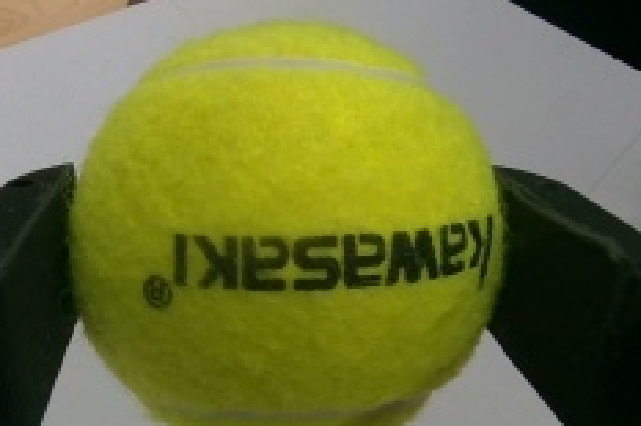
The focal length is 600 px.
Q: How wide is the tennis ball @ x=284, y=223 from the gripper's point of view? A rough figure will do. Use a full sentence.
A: The width of the tennis ball @ x=284, y=223 is 5 centimeters.
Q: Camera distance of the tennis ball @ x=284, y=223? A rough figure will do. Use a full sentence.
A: From the viewpoint of this photo, the tennis ball @ x=284, y=223 is 6 centimeters away.
